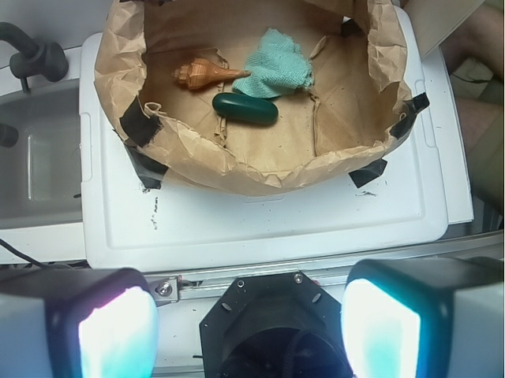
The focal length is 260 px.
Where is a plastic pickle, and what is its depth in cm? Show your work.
Pixel: (245, 109)
Edge pixels: (213, 102), (278, 115)
Apparent size = sqrt((278 - 213)^2 + (115 - 102)^2) = 66 px
Physical size ≈ 7.2 cm
Distance = focal length * physical size / apparent size = 260 * 7.2 / 66 = 28.4 cm
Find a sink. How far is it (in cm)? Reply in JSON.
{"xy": [36, 157], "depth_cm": 36.6}
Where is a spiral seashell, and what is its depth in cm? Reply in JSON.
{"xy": [207, 75], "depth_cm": 28.0}
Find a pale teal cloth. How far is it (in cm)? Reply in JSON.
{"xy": [275, 69], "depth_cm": 27.3}
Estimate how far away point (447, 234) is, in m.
0.284
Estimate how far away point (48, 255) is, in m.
0.306
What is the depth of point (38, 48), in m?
0.284
